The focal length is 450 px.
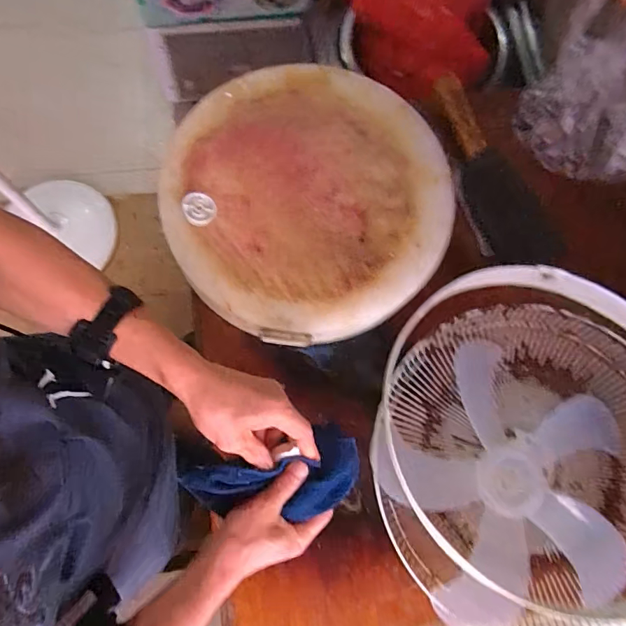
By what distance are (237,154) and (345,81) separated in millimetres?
203

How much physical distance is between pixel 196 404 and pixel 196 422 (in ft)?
0.057

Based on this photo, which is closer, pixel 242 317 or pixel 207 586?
pixel 207 586

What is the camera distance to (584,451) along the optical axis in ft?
2.224

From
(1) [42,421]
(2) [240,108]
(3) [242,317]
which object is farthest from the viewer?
(2) [240,108]

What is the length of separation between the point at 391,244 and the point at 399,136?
170 millimetres

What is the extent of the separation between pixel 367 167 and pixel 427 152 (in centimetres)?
8.9

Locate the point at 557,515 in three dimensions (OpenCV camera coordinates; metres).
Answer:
(0.316, 0.264, 0.613)

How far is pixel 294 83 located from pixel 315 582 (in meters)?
0.720

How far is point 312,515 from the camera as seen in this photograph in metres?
0.456

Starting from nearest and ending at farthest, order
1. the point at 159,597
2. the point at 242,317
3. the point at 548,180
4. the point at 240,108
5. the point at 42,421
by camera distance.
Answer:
the point at 42,421 → the point at 159,597 → the point at 242,317 → the point at 240,108 → the point at 548,180

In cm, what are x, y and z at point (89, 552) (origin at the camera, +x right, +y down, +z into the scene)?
(-19.8, 21.2, 37.9)

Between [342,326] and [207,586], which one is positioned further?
[342,326]

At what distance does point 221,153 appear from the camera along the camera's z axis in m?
0.659

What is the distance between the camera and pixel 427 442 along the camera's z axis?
26.24 inches

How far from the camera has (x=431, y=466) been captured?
630 millimetres

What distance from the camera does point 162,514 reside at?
20.15 inches

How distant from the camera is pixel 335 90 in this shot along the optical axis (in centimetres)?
69.5

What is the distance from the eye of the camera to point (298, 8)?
123.2cm

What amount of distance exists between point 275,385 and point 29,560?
23.7 cm

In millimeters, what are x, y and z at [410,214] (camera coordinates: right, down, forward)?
(137, -141, 661)

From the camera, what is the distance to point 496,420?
65.7 centimetres

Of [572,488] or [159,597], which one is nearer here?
[159,597]
